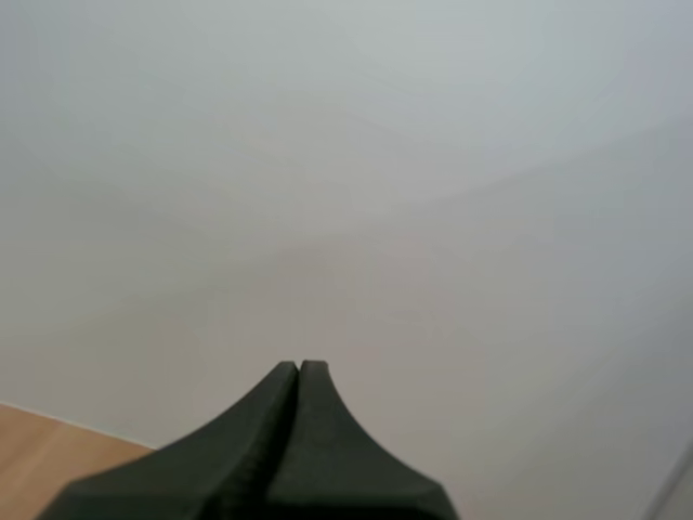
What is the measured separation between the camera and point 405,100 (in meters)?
0.35

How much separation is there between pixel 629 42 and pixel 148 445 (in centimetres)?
60.4

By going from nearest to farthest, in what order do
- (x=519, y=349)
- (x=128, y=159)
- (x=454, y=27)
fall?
(x=454, y=27), (x=128, y=159), (x=519, y=349)

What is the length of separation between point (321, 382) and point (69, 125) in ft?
1.27

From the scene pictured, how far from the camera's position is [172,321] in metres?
0.42

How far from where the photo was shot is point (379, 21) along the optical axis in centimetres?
33.1

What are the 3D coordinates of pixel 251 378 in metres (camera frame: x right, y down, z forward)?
(-0.103, 0.120, 0.442)

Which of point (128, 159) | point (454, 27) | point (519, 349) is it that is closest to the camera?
point (454, 27)

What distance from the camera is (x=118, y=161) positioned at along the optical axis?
0.38 meters

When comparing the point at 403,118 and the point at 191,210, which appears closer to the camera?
the point at 403,118

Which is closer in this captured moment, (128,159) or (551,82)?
(551,82)

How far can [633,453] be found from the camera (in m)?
0.46

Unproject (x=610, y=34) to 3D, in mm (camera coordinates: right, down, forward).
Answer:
(204, -180, 325)

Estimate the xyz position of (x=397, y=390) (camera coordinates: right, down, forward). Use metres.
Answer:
(0.051, 0.133, 0.441)

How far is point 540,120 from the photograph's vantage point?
1.147 feet

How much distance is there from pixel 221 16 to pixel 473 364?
1.283ft

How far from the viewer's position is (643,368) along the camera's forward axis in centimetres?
42.4

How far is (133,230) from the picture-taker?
39.6 cm

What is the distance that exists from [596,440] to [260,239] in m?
0.42

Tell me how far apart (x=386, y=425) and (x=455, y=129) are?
30.9cm

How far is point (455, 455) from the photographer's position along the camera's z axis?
0.46 metres

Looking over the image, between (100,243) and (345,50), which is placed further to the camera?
(100,243)

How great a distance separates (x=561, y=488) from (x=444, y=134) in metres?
0.41
